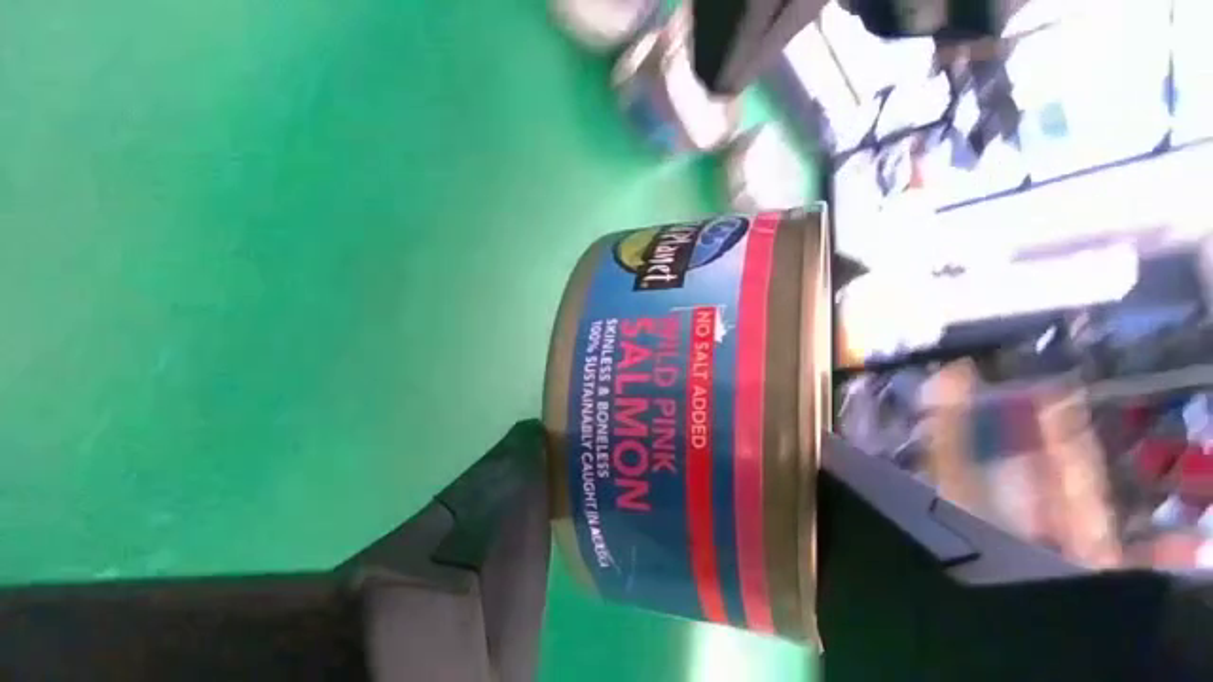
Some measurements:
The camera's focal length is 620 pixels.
Input: Please work out how wide the tin @ (688,357) is.
Output: 0.043 m.
Input: What's the span of the tin @ (688,357) along its longest direction?
Output: 0.066 m.
